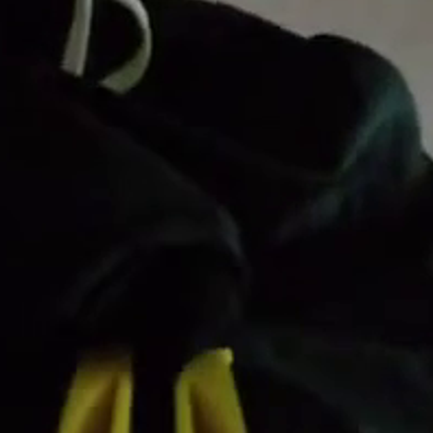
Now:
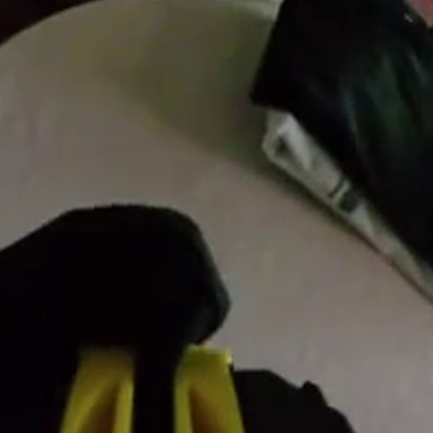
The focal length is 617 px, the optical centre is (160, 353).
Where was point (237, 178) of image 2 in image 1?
out of view
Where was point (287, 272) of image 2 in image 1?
out of view
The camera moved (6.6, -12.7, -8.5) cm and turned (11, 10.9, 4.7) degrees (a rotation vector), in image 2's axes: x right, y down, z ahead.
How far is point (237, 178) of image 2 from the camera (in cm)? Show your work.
In image 1: out of view, so can't triangulate
Estimated depth ~ 75.5 cm
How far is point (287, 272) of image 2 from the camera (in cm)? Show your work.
In image 1: out of view, so can't triangulate
Estimated depth ~ 73.4 cm
